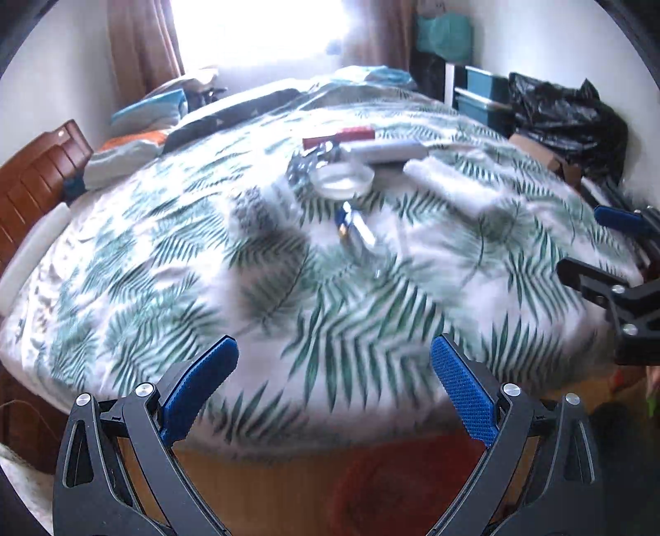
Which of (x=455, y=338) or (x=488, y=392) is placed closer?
(x=488, y=392)

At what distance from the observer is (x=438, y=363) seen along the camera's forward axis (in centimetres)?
10.4

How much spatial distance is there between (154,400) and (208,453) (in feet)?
0.51

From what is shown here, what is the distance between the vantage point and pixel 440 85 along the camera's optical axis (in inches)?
52.18

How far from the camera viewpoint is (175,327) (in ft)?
0.73

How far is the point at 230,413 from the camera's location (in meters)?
0.16

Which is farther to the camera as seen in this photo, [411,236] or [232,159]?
[232,159]

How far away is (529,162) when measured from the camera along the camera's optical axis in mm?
358

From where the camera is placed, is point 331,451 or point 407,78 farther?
point 407,78

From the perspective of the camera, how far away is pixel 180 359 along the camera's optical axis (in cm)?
19.7

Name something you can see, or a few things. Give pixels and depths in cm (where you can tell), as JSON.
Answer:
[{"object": "crumpled wrapper", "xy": [305, 165], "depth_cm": 35.3}, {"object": "leaf-print cover", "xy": [289, 289], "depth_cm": 23.5}, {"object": "red bin", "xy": [404, 486]}, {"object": "clear plastic bottle", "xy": [354, 230]}, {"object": "round clear container", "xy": [342, 177]}]

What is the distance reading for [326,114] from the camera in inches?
25.75

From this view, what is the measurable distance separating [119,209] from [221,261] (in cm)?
55.0

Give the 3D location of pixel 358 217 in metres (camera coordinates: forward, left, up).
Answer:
(0.281, -0.035, 0.059)

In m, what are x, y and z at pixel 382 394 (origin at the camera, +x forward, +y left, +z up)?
(0.160, -0.038, -0.088)

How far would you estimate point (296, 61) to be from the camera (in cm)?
150.6

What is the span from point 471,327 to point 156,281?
1.149 feet

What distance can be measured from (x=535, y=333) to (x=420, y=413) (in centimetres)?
12.3
